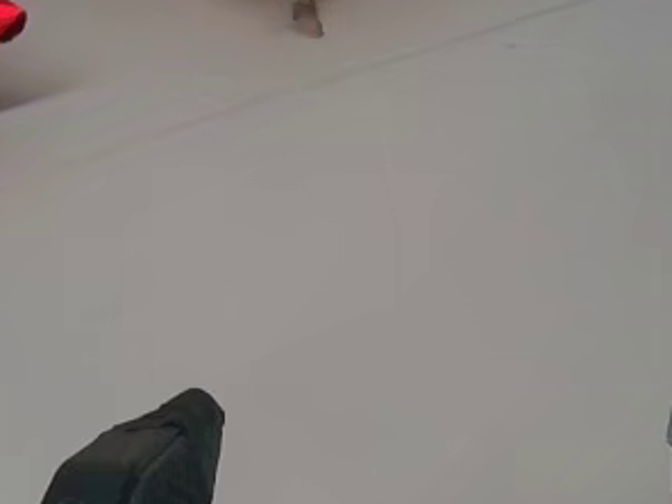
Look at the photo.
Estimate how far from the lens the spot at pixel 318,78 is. roughly 34.4cm
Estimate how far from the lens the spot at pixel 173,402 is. roughly 9.9cm
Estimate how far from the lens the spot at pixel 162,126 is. roughly 32.5cm
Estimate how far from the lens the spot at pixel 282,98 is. roughly 33.4cm
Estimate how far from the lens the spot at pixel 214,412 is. roughly 10.2cm
